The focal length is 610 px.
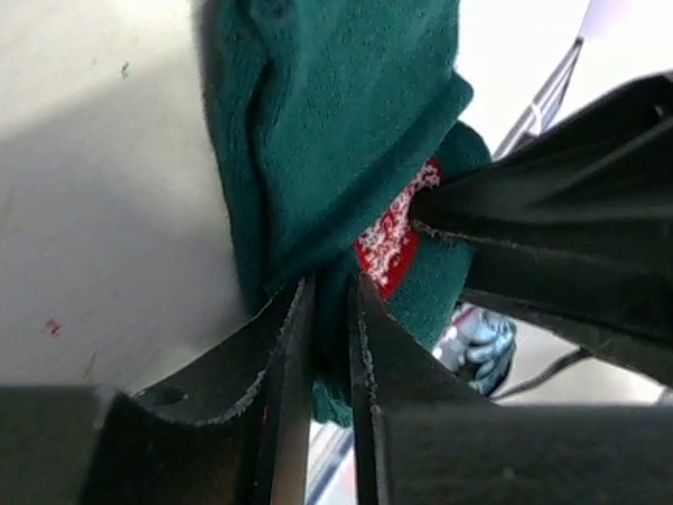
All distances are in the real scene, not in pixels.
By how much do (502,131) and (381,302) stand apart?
10.84 inches

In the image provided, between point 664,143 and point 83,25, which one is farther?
point 664,143

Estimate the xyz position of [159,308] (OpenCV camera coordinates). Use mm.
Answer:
(-30, 9, 106)

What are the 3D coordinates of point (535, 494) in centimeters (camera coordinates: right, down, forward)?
(1.0, 1.3, 3.2)

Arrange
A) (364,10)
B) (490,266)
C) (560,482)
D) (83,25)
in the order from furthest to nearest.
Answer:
(490,266), (364,10), (83,25), (560,482)

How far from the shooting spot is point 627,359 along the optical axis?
0.149 metres

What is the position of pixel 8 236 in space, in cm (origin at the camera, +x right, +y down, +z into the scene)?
(-3.8, -0.2, 7.1)

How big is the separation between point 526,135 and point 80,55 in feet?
1.412

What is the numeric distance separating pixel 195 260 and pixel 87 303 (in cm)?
2.4

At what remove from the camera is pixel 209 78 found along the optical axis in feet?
0.298

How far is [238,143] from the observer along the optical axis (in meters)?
0.103

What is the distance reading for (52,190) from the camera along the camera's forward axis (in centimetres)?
7.4

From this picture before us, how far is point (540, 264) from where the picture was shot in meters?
0.166

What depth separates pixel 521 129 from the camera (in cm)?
44.4

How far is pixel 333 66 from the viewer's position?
4.64 inches

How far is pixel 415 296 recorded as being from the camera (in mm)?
156

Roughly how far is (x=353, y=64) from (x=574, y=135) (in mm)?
75

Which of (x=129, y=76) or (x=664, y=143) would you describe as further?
(x=664, y=143)

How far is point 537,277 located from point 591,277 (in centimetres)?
1.4

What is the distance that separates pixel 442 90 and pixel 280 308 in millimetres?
84

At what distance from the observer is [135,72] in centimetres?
7.7

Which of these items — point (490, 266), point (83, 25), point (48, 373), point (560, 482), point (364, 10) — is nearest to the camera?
point (560, 482)

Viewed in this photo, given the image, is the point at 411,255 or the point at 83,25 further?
the point at 411,255
